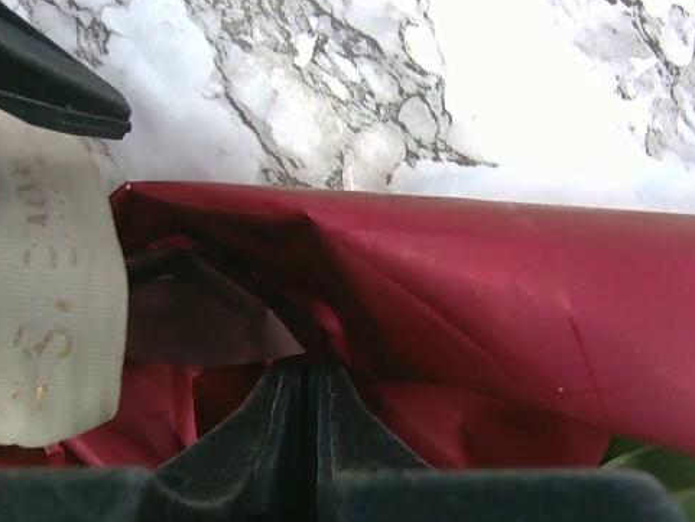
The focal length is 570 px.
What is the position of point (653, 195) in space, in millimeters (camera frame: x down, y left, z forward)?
(-17, -80, 150)

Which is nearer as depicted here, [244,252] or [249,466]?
[249,466]

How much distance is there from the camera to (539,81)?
0.150m

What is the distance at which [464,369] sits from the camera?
0.108 metres

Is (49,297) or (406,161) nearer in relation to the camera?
(49,297)

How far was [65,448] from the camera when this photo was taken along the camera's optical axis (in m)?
0.124

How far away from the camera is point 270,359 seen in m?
0.130

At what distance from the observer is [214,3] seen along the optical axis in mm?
154

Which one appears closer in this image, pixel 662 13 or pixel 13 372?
pixel 13 372

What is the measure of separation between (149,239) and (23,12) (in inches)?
3.13

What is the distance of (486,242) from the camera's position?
100 mm

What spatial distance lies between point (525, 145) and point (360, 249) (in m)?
0.070

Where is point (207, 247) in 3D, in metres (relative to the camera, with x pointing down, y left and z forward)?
(-0.003, 0.033, 0.132)

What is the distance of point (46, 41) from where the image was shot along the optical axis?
0.325 ft

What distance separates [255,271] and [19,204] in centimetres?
5.0

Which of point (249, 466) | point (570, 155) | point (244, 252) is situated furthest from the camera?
point (570, 155)

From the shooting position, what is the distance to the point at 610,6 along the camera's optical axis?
0.148m

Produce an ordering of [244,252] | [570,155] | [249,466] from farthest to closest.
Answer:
1. [570,155]
2. [244,252]
3. [249,466]

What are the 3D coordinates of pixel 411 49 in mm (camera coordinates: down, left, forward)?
(-55, -17, 152)

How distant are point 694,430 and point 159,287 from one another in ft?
0.377

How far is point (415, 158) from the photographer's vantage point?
0.153 m

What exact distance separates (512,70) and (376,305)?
0.079 meters

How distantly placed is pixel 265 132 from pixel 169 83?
30mm
